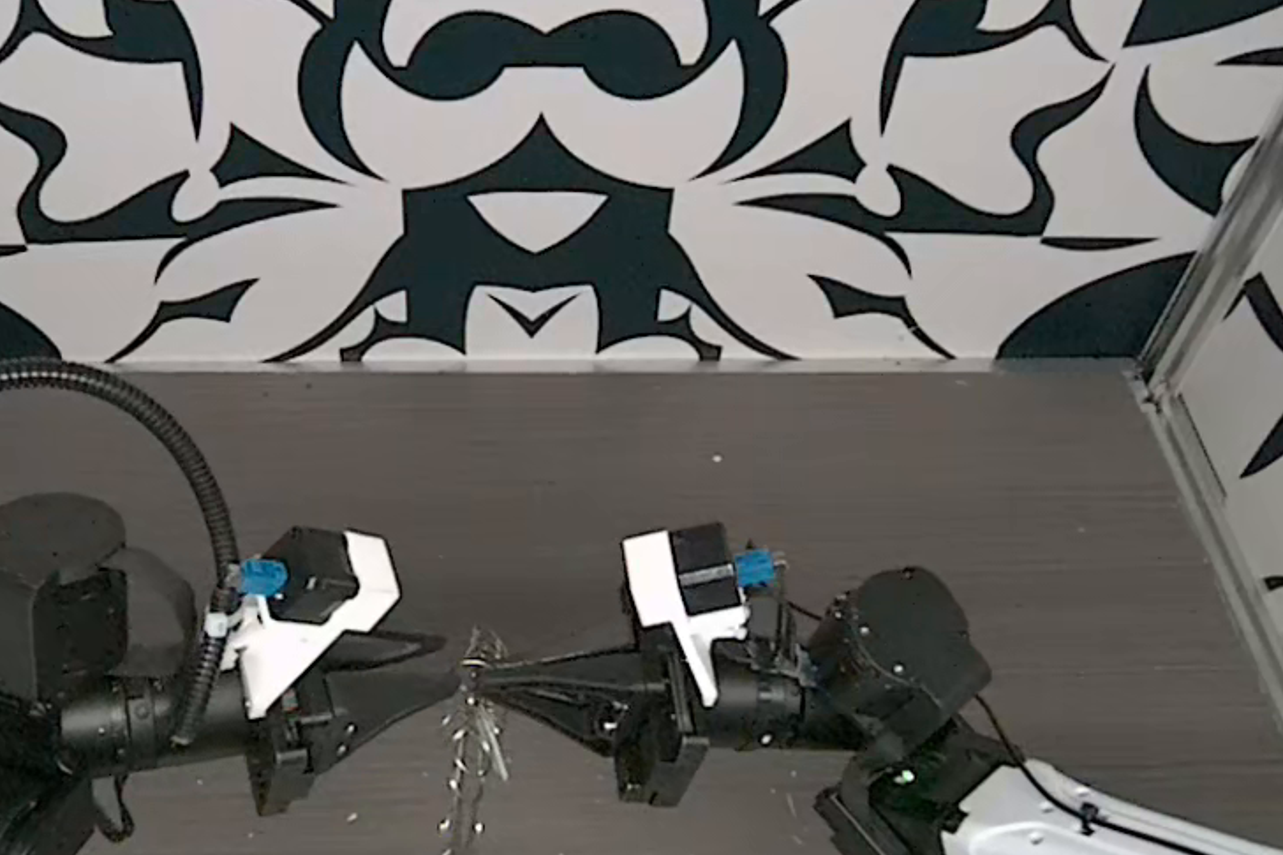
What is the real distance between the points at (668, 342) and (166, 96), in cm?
50.0
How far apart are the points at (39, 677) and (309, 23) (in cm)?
66.0
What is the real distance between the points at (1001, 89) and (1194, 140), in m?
0.184
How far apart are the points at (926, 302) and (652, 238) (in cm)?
27.5
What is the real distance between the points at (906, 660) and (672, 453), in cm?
59.3
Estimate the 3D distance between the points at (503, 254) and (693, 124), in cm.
20.4
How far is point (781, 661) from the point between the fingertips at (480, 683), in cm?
14.5
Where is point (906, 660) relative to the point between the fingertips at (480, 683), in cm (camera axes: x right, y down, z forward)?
18.7, -1.8, -6.4
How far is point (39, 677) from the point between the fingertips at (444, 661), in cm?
20.1
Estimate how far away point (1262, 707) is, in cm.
103.5
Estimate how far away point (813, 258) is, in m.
1.183
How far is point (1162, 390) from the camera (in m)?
1.271
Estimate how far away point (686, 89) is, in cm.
105.6
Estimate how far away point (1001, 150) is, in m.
1.104
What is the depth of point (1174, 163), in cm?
111.1
